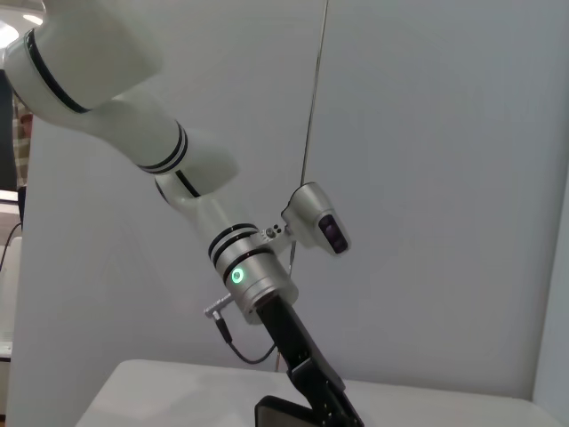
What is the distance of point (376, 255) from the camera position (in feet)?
2.528

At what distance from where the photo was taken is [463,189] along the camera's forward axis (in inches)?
30.23

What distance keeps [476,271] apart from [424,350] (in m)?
0.135

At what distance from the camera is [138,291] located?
29.95 inches

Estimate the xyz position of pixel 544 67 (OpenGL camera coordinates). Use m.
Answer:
(0.354, 0.206, -0.758)

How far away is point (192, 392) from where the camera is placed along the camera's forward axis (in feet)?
2.135

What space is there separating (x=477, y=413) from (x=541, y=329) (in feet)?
0.569

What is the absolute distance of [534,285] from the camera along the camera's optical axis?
784mm

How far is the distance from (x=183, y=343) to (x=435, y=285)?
1.212ft

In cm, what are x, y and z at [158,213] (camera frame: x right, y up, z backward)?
(-18.4, 0.3, -75.3)

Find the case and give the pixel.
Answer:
(283, 414)

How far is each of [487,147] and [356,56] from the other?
0.735 ft

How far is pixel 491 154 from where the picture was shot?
2.511ft

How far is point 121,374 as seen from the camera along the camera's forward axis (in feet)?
2.212

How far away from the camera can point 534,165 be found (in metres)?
0.770
